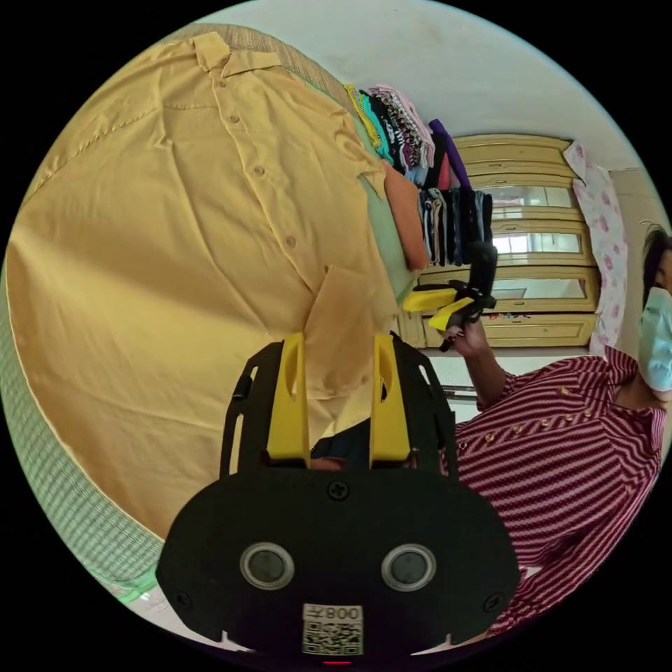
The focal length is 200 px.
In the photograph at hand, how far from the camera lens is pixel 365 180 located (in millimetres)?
385

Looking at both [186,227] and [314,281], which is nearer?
[186,227]

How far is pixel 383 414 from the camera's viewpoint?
0.245ft

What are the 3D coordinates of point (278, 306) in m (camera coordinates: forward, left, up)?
(0.179, 0.056, 0.034)

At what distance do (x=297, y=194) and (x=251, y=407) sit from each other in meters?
0.24

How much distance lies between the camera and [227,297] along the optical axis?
13.9 centimetres

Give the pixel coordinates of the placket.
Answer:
(344, 329)

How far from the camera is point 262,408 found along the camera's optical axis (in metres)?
0.08

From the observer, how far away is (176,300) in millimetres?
107

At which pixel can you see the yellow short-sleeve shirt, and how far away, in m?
[182,232], 0.106 m

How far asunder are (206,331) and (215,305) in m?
0.02

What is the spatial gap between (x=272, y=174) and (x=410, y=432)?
26.3cm

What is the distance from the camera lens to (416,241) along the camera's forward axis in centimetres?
61.5

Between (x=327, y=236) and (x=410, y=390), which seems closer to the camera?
(x=410, y=390)

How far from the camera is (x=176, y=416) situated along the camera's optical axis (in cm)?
10.4

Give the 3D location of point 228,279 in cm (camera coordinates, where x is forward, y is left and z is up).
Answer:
(13.9, 8.8, 5.0)

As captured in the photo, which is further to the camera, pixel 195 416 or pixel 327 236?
pixel 327 236

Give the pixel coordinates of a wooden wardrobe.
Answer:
[539,211]

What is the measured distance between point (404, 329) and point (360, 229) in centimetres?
146.6

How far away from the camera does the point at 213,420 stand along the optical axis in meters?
0.12
